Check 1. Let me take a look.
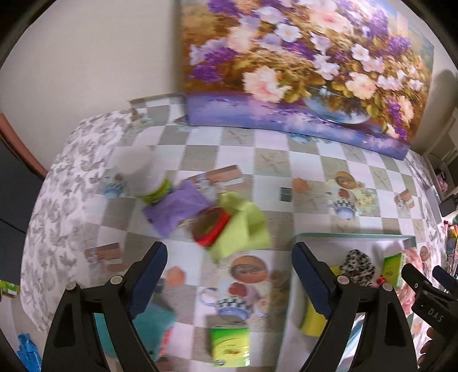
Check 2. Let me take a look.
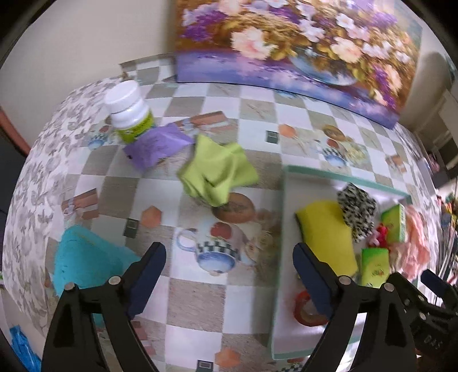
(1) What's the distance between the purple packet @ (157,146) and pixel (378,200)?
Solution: about 36.9 centimeters
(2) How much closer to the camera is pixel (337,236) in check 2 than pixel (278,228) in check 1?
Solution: 8.3 centimeters
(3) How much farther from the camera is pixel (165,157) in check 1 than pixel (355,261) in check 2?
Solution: 16.1 centimeters
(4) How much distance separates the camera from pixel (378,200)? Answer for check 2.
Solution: about 22.5 centimeters
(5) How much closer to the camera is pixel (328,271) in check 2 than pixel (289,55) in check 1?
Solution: 14.4 centimeters
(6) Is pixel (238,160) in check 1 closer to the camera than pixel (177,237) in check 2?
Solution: no
